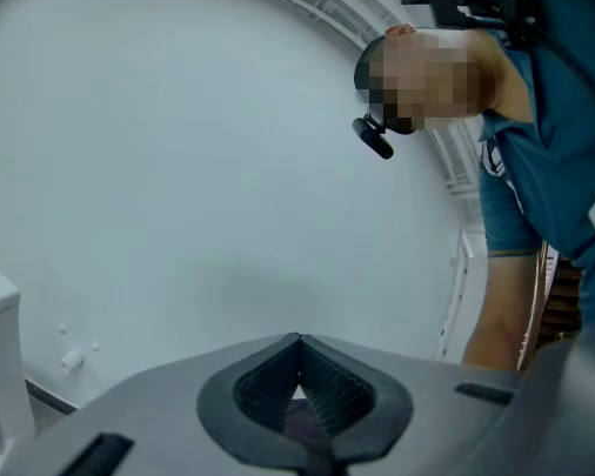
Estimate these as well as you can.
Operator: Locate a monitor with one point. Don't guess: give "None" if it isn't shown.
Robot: None
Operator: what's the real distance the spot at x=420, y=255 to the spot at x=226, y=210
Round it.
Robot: 146 centimeters
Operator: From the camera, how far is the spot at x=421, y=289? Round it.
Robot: 133 centimeters
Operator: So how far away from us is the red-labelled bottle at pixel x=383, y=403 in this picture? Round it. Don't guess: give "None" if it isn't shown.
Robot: None
